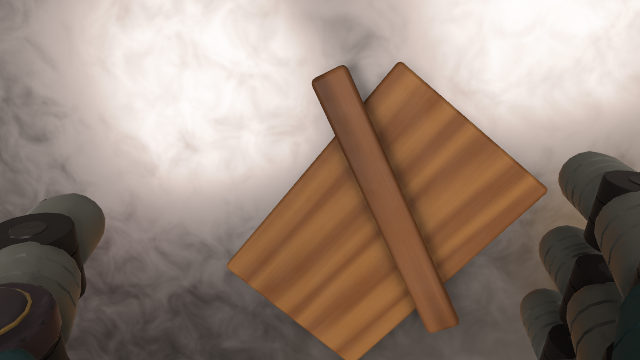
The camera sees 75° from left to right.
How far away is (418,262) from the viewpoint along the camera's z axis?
57.2cm

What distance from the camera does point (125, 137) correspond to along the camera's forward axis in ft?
2.03

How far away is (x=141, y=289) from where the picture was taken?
0.70 metres

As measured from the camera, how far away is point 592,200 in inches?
6.25

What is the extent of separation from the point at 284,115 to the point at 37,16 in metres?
0.37

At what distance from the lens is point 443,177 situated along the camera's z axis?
1.822 ft

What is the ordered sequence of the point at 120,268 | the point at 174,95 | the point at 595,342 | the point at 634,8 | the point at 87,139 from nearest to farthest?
the point at 595,342, the point at 634,8, the point at 174,95, the point at 87,139, the point at 120,268

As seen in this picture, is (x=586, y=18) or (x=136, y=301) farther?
(x=136, y=301)

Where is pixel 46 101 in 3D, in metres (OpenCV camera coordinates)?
(-0.407, -0.117, 0.620)

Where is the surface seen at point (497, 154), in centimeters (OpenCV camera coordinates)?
(22.8, -3.3, 53.6)

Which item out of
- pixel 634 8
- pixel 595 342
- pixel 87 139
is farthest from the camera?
pixel 87 139

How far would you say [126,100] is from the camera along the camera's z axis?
23.68 inches

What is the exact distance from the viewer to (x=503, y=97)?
1.728ft

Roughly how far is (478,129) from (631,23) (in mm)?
203

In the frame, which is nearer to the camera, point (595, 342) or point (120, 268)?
point (595, 342)

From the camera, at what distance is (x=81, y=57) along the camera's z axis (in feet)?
1.94

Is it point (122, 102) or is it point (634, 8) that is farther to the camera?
point (122, 102)

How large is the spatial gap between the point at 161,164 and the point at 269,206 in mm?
174

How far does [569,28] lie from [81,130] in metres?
0.68

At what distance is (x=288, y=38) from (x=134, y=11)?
0.21m

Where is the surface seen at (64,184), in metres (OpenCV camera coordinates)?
(-0.404, 0.007, 0.659)

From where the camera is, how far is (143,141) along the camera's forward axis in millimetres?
617

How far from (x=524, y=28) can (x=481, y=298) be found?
374mm
